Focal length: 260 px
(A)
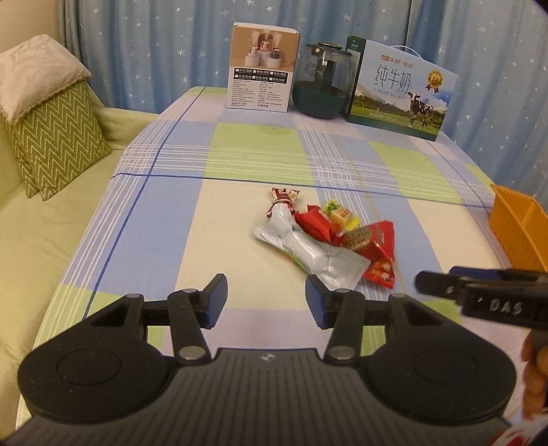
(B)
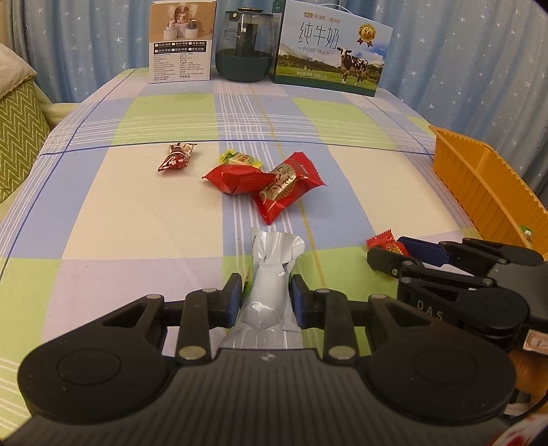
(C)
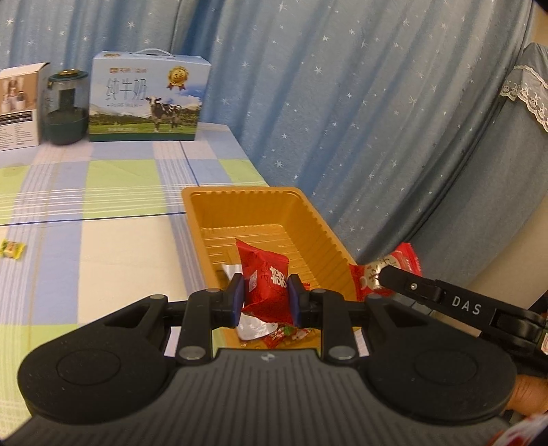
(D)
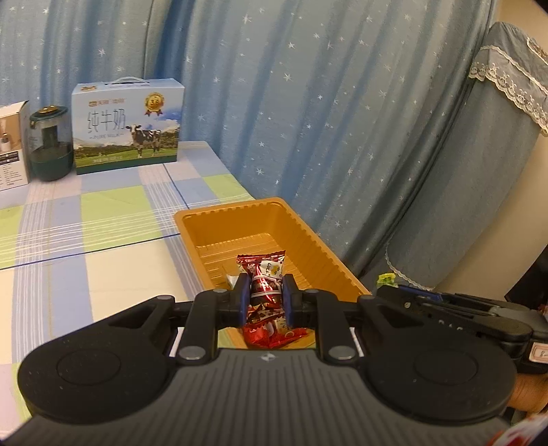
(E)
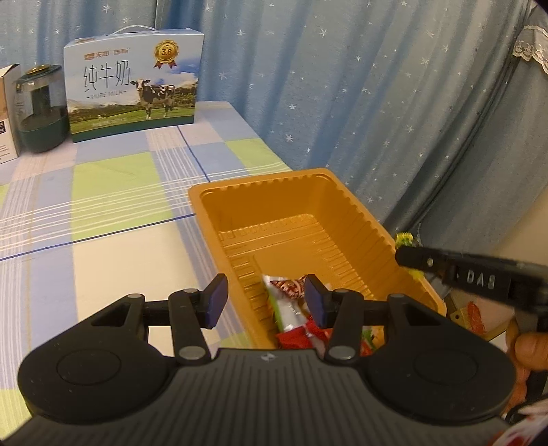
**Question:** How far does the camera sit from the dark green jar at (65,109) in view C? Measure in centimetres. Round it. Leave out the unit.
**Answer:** 41

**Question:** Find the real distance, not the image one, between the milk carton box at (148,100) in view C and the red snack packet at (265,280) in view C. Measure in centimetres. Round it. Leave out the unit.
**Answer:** 54

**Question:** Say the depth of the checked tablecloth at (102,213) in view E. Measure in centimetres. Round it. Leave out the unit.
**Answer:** 31

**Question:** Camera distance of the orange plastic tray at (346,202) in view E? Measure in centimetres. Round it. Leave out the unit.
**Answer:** 35

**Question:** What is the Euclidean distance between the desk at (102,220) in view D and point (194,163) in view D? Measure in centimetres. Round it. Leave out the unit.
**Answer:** 31

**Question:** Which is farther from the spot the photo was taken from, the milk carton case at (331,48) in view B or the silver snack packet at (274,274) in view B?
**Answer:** milk carton case

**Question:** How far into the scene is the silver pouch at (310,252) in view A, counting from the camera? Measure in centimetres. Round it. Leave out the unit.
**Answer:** 23

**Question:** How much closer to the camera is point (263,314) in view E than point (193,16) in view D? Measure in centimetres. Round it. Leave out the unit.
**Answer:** 27

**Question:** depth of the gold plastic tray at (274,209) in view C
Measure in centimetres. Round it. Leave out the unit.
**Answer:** 46

